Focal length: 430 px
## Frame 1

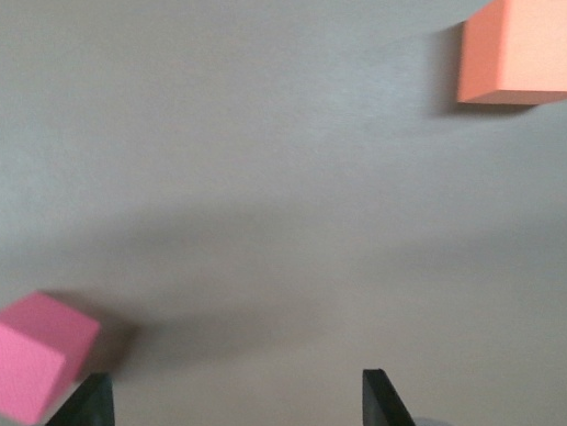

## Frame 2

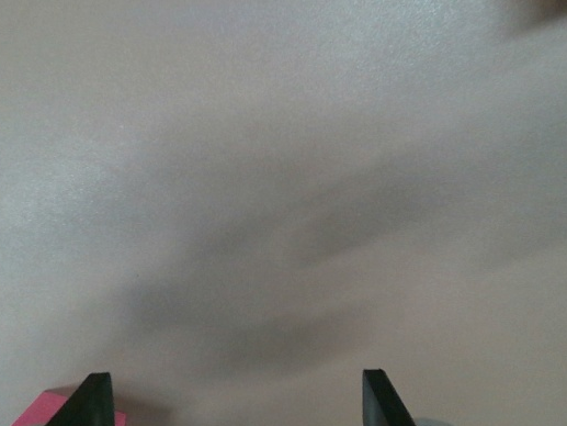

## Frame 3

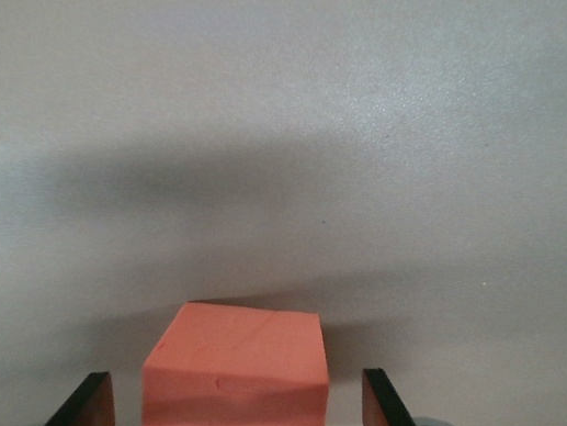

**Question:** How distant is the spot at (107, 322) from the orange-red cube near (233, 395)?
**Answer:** 9.2 centimetres

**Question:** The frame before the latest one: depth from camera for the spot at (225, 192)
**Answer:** 22.7 centimetres

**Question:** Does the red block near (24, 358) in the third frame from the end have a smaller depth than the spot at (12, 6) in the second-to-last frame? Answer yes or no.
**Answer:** no

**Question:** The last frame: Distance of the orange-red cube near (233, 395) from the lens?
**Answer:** 13.6 centimetres

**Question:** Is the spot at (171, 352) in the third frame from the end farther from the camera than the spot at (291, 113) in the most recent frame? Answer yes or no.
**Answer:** yes

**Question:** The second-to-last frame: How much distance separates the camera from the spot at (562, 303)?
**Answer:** 23.0 centimetres

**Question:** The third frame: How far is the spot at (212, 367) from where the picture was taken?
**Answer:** 14.0 centimetres

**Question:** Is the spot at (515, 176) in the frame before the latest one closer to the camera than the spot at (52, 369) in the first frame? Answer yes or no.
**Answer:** yes

